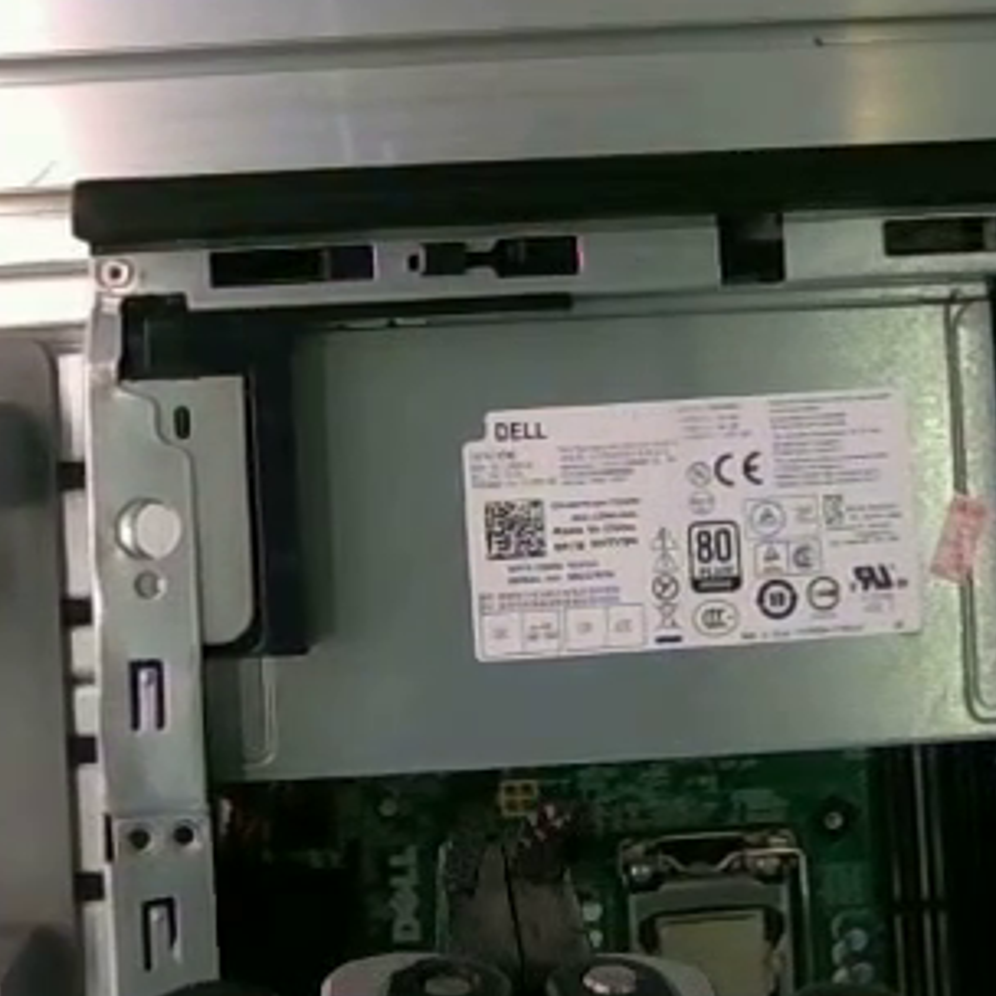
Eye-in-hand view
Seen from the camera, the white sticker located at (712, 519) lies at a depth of twenty-two centimetres.
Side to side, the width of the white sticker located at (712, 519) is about four centimetres.
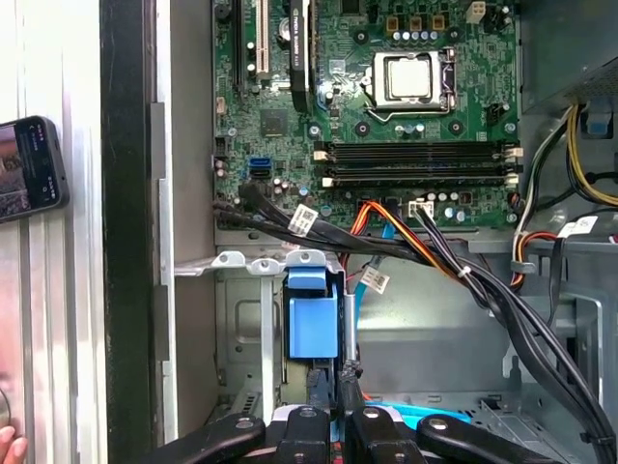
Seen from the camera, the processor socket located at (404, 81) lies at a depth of thirty centimetres.
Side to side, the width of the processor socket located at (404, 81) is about five centimetres.
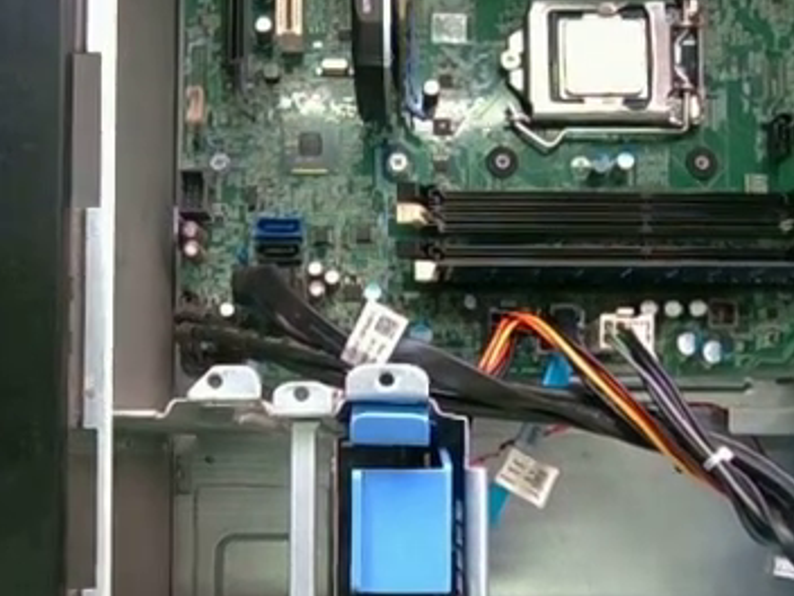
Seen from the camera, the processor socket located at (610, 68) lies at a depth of thirty-three centimetres.
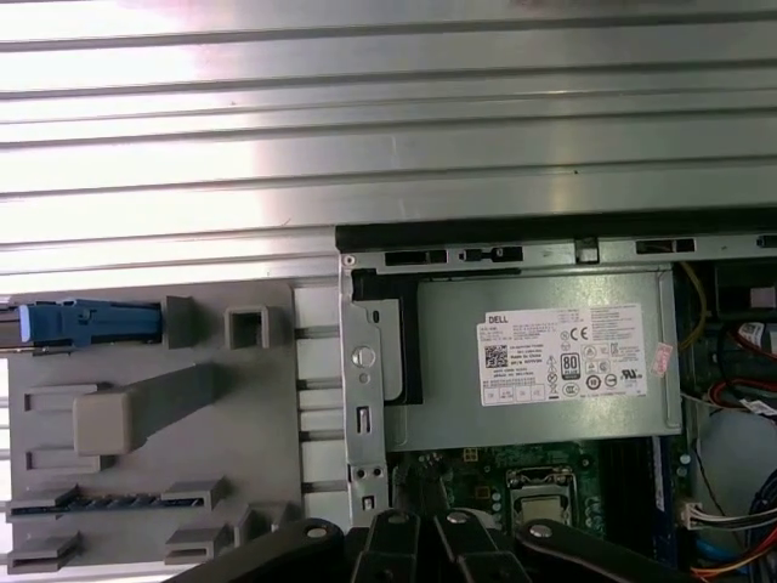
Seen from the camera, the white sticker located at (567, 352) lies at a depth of twenty-two centimetres.
